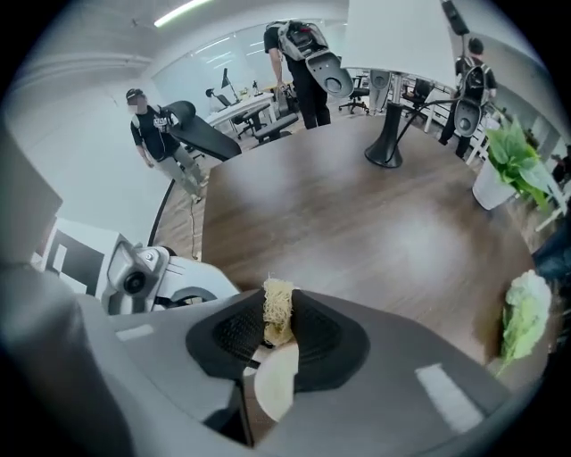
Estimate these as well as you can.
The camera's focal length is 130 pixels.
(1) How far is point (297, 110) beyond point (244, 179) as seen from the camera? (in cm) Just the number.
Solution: 235.7
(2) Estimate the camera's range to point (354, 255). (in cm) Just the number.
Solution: 18.1
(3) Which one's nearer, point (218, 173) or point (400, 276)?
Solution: point (400, 276)
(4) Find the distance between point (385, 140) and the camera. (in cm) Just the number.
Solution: 22.9
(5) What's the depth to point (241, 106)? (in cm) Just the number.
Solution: 117.3
